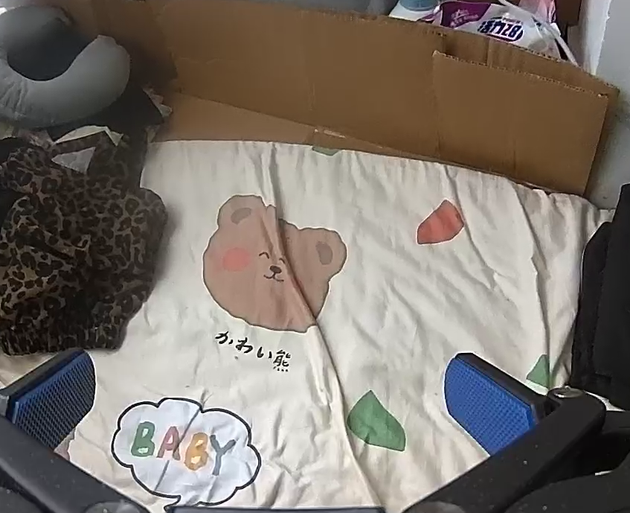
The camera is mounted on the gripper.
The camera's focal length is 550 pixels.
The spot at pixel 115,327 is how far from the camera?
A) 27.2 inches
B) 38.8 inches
A)
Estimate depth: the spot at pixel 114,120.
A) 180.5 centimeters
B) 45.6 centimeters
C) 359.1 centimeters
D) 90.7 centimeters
D)
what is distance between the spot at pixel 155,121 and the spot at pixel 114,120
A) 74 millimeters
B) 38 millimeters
A)
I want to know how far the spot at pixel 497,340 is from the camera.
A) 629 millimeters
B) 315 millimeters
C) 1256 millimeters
A)
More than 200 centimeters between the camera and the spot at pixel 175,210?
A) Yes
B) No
B)
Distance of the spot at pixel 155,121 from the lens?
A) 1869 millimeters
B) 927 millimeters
B)
